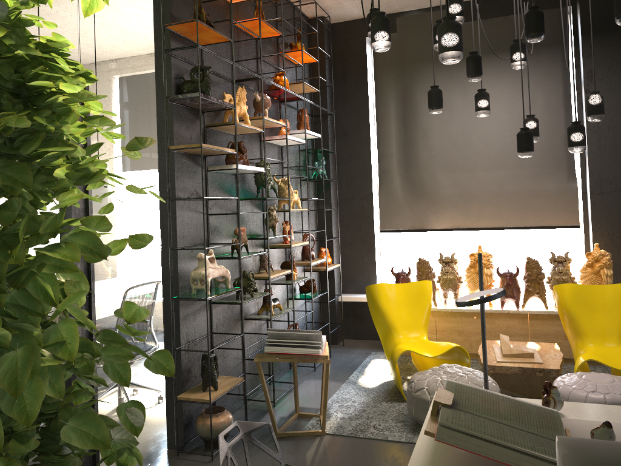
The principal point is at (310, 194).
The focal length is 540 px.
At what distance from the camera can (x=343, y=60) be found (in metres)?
6.68

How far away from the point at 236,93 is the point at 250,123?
1.41 feet

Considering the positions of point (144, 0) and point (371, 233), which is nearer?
point (144, 0)

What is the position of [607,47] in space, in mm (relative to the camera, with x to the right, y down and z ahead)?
(3038, -1495, 5479)

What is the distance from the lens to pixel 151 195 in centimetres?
356

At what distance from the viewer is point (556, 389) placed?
6.54 feet

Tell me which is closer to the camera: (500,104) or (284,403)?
(284,403)

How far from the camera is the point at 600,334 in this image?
4445 mm

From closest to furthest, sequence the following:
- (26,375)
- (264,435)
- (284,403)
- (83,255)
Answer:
(26,375), (83,255), (264,435), (284,403)

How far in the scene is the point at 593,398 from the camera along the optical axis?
342 centimetres

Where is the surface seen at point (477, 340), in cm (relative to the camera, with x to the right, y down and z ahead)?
(171, 150, 550)

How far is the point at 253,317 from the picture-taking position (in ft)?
14.8

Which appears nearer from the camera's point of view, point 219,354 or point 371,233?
point 219,354

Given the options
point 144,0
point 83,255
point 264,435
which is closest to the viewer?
point 83,255

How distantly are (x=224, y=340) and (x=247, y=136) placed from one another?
5.79 ft

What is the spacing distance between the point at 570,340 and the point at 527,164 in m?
2.08

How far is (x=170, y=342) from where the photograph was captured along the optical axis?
3678 mm

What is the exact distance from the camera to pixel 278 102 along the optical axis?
550 cm

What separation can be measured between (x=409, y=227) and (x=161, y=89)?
11.9ft

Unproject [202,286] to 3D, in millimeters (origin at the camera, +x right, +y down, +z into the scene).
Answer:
(-742, 630, 3678)

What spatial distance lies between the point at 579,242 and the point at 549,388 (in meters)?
4.50

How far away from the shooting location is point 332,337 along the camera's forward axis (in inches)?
251

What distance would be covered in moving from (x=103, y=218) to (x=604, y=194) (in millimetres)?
5617
